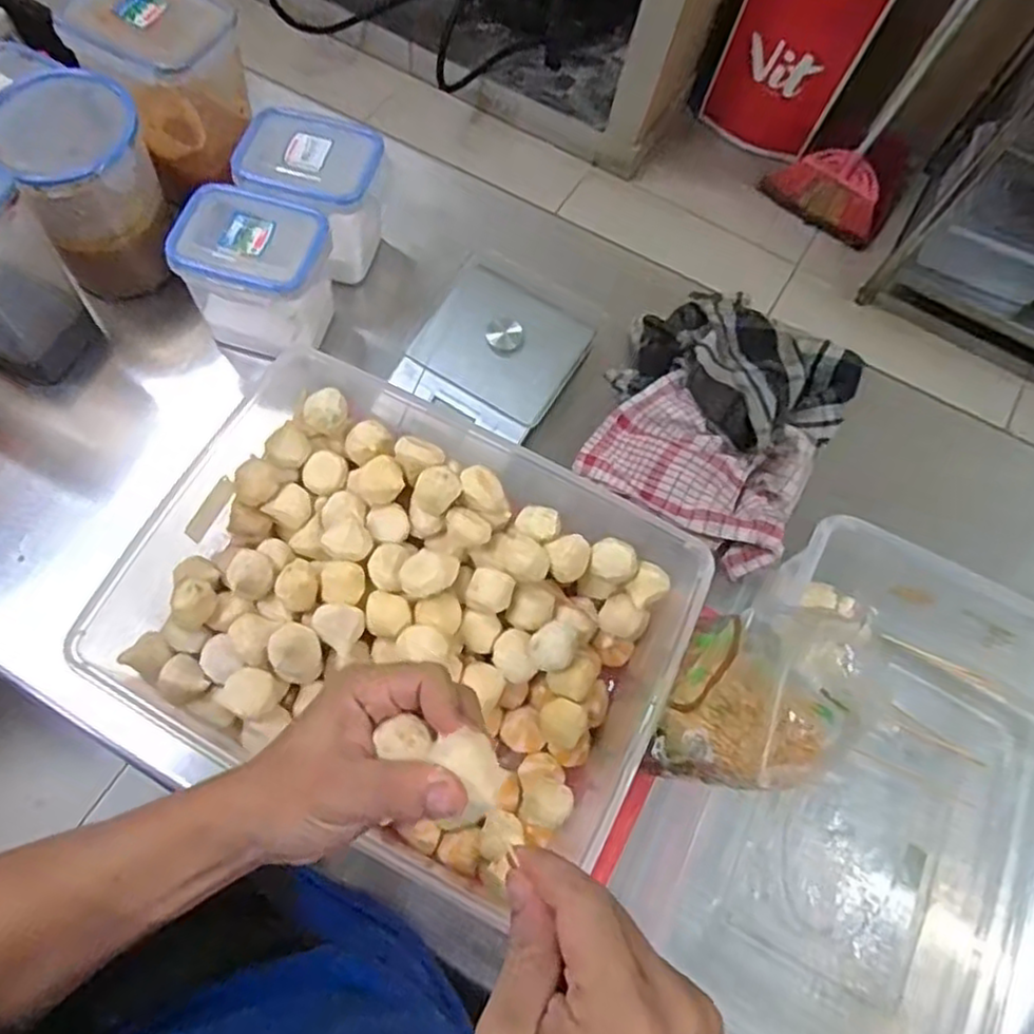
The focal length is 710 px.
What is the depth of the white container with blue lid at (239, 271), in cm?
65.2
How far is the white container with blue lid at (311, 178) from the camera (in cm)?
68.1
